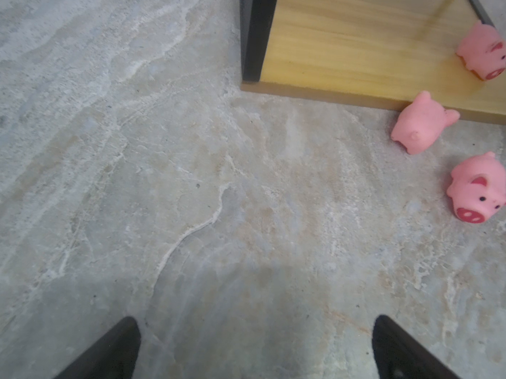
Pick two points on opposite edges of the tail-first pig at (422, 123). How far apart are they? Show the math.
True size ≈ 3.1 cm
Edges: (406, 107), (437, 138)
Apparent size = √((437 - 406)² + (138 - 107)²) = 44 px
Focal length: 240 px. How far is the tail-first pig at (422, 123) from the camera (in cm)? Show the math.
Distance = focal length · true size / apparent size = 240 · 3.1 / 44 = 16.9 cm
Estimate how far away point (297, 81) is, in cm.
18.8
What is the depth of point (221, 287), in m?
0.132
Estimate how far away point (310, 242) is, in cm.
15.1
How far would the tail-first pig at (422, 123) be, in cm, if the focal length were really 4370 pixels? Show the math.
Distance = focal length · true size / apparent size = 4370 · 3.1 / 44 = 307.9 cm
